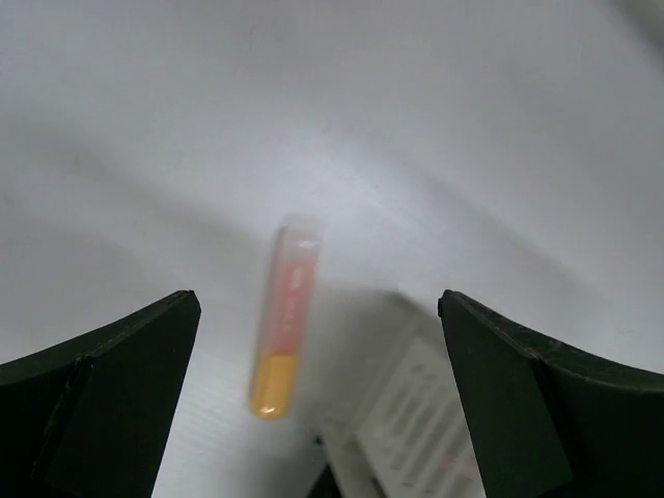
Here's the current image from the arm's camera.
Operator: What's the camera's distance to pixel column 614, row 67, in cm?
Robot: I'd say 28 cm.
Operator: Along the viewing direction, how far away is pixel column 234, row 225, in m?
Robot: 0.23 m, roughly.
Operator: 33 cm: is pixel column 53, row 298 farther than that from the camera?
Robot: no
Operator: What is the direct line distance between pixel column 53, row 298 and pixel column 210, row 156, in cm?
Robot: About 11 cm.
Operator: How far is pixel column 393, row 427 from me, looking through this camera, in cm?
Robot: I'd estimate 22 cm.
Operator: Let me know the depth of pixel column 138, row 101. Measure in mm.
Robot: 202 mm or so.
